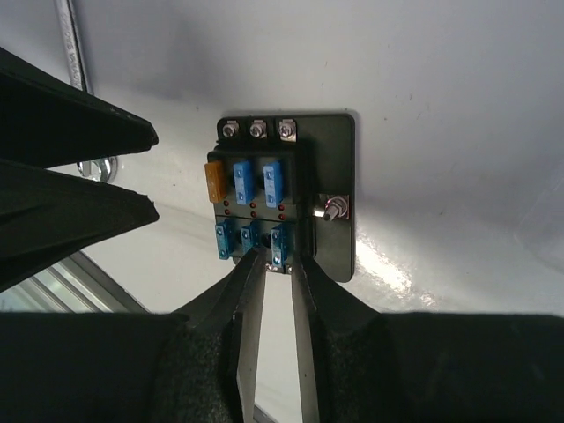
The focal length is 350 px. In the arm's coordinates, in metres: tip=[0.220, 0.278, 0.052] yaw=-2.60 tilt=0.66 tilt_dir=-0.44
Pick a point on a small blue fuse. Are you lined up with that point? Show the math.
Small blue fuse: pixel (224, 229)
Where the gripper would land if it went straight down: (284, 243)
Error right in the picture ≈ -0.033 m
Error up in the picture ≈ 0.002 m
Picture right, in the arm's axes = (cos(yaw), sin(yaw)) = (cos(-2.60), sin(-2.60)) = (-0.857, -0.516)
Picture up, in the arm's axes = (-sin(yaw), cos(yaw)) = (0.516, -0.857)
Move = error right × picture right + error up × picture up = -0.033 × (-0.857, -0.516) + 0.002 × (0.516, -0.857) = (0.029, 0.015) m
New position = tip + move = (0.220, 0.278) + (0.029, 0.015) = (0.249, 0.293) m
Distance to move = √(0.029² + 0.015²) = 0.033 m
Lined up (within 0.02 m)? 0.033 ≥ 0.02, so no
